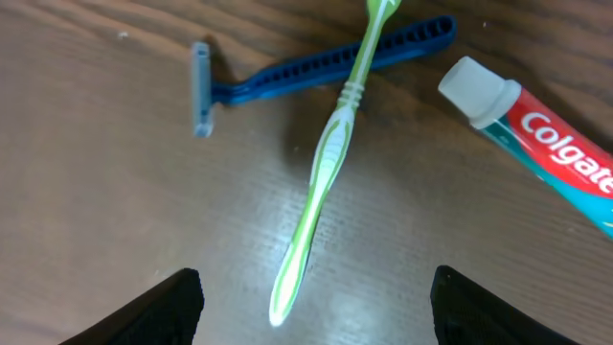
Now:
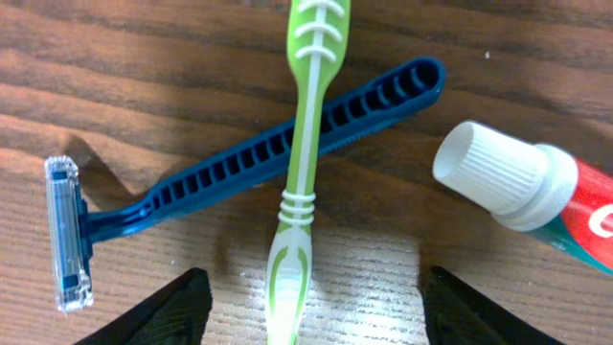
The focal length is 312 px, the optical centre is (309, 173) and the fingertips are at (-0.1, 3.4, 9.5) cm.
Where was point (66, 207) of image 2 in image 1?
[204, 73]
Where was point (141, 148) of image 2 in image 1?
[251, 49]
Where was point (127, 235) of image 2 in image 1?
[234, 103]
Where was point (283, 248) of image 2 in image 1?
[337, 120]
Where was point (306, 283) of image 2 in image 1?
[345, 146]
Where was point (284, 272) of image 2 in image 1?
[335, 135]
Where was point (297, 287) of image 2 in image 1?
[340, 146]
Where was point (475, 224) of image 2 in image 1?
[459, 137]
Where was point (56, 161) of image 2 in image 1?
[200, 45]
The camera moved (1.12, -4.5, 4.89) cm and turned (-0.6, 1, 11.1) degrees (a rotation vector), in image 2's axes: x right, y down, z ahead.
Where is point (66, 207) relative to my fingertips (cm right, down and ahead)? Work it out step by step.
Same point in image 1: (204, 73)
Lens distortion: small
Without the rotation = (204, 73) rotated by (0.6, -1, -11.1) degrees = (180, 92)
Shift in y = 92 - 207 = -115 px
Pixels from centre = 92 - 173 = -81 px
Depth = (focal length × move down - pixels from centre × move ahead) / shift = (312 × (-4.5) - (-81) × 4.89) / (-115) = (-1404 - (-396.09)) / (-115) = -1007.91 / (-115) = 8.8 cm
Right of the camera = (x - centre x) × depth / focal length = (66 - 309) × 8.8 / 312 = -6.9 cm
Down from the camera = (y - centre y) × depth / focal length = (207 - 173) × 8.8 / 312 = 1.0 cm
From the fingertips = (right, down, depth) - fingertips = (-6.9, 1.0, 8.8) - (-0.1, 3.4, 9.5) = (-6.8, -2.4, -0.7) cm
Is that point where the fingertips would close? no
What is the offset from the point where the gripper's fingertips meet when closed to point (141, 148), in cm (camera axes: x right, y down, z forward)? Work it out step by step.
Same point in image 1: (251, 49)
Lens distortion: small
Without the rotation = (251, 49) rotated by (0.6, -1, -11.1) degrees = (222, 59)
Shift in y = 59 - 148 = -89 px
Pixels from centre = 59 - 173 = -114 px
Depth = (focal length × move down - pixels from centre × move ahead) / shift = (312 × (-4.5) - (-114) × 4.89) / (-89) = (-1404 - (-557.46)) / (-89) = -846.54 / (-89) = 9.5 cm
Right of the camera = (x - centre x) × depth / focal length = (141 - 309) × 9.5 / 312 = -5.1 cm
Down from the camera = (y - centre y) × depth / focal length = (148 - 173) × 9.5 / 312 = -0.8 cm
From the fingertips = (right, down, depth) - fingertips = (-5.1, -0.8, 9.5) - (-0.1, 3.4, 9.5) = (-5.0, -4.2, 0.0) cm
Is that point where the fingertips would close? no
